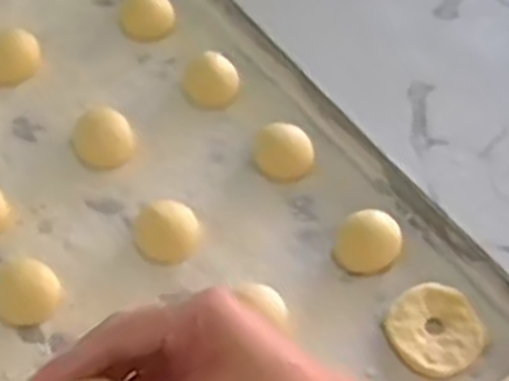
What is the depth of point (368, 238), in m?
0.575
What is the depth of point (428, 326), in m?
0.556
